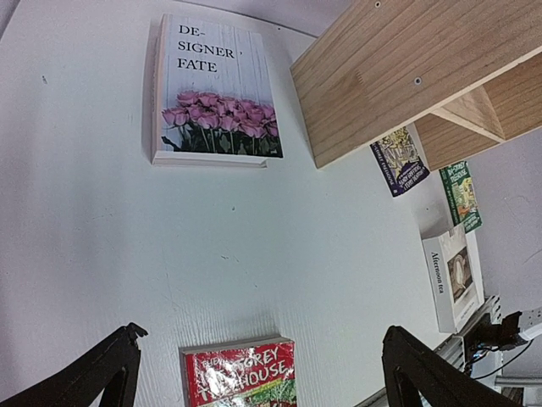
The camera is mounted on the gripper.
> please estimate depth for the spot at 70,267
0.249 m.
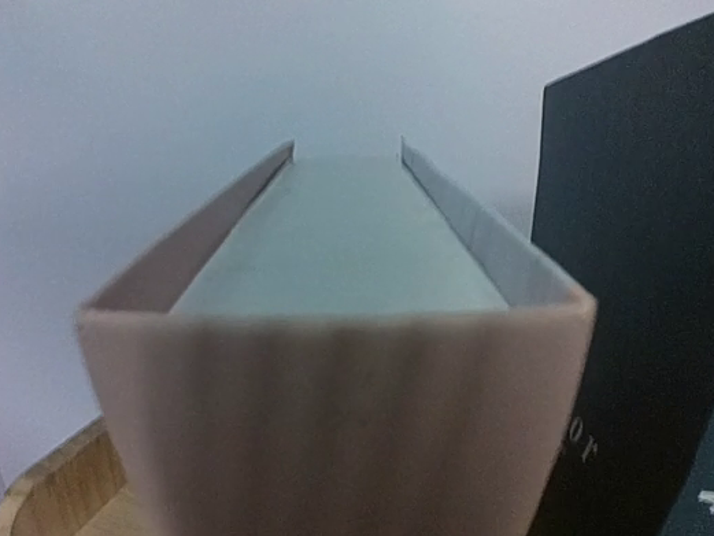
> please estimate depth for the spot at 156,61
0.442 m.
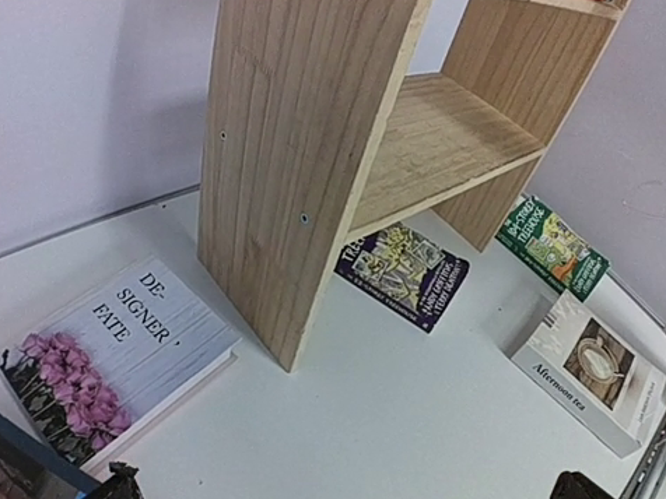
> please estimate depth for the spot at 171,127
0.610 m.
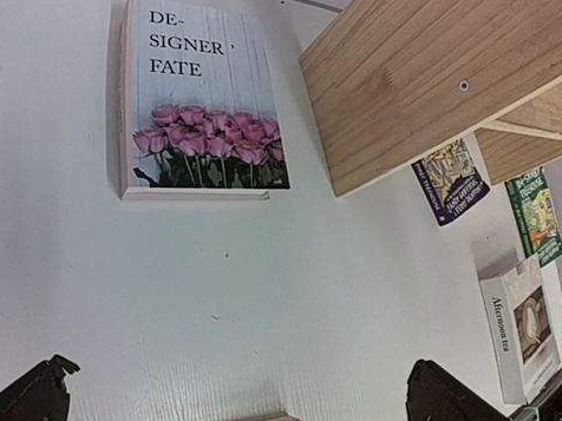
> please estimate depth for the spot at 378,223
0.501 m.
